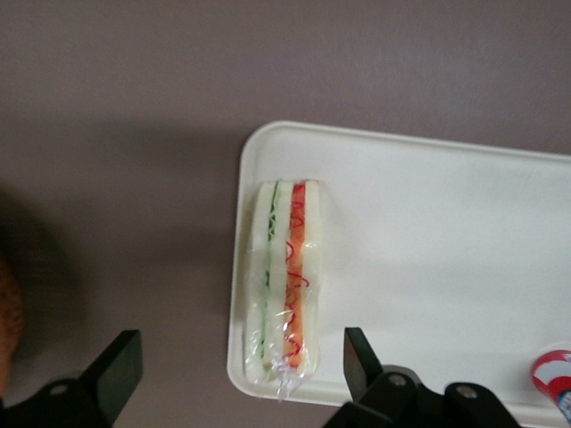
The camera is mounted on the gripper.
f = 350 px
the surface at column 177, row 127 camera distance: 0.279 m.
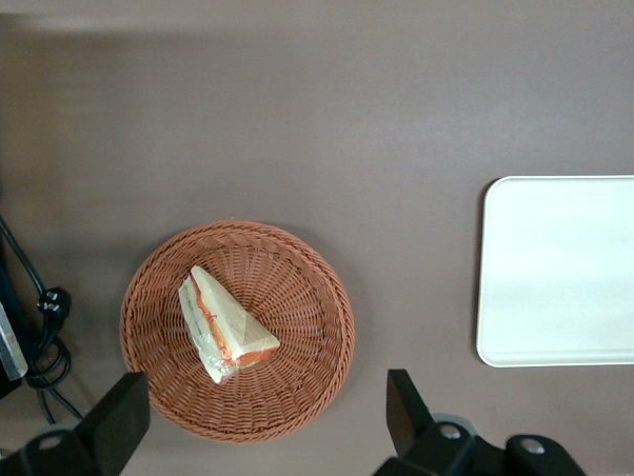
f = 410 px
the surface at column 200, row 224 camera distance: 0.488 m.
